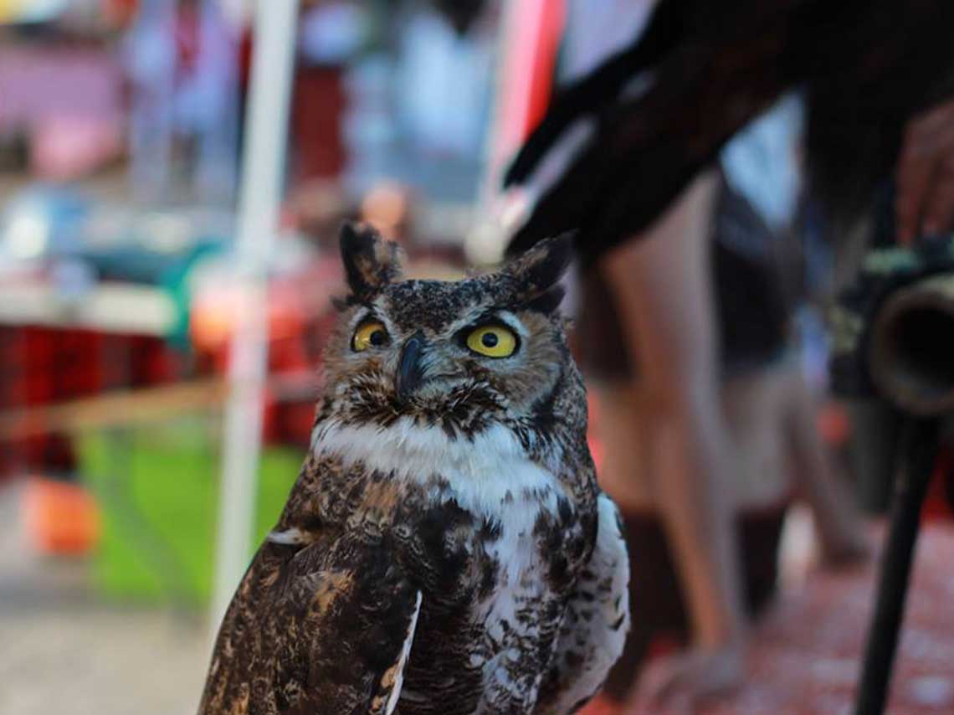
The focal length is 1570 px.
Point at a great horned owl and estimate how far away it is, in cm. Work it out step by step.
Pixel: (436, 515)
Endpoints: (382, 713), (535, 247)
Size in pixels = √((535 − 382)² + (713 − 247)²) = 490 px
Actual size ≈ 25.0 cm
Depth = focal length × actual size ÷ size in pixels = 1570 × 25.0 ÷ 490 = 80.1 cm
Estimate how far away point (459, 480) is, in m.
0.794
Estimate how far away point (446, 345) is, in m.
0.790
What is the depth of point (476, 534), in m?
0.792
